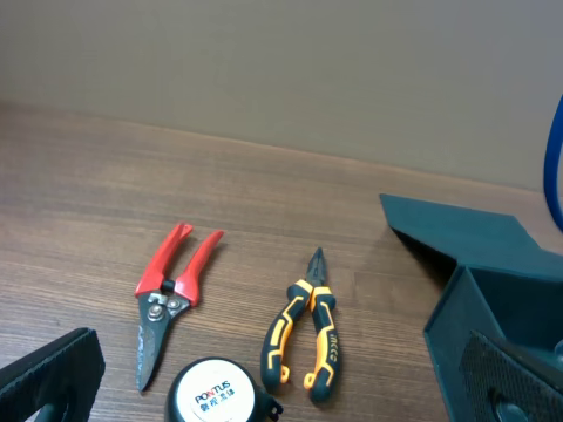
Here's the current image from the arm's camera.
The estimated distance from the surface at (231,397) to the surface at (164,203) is two hundred sixty-seven millimetres.
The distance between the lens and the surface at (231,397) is two hundred eighteen millimetres.
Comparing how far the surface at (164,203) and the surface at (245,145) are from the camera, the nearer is the surface at (164,203).
